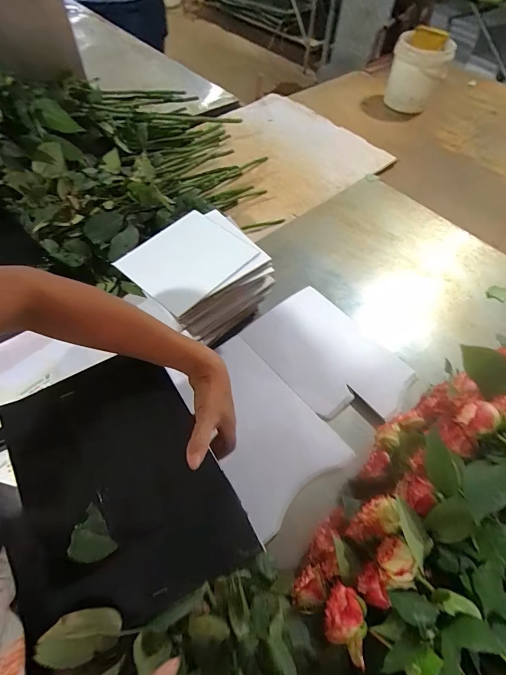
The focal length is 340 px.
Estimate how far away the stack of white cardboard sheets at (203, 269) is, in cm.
61.5
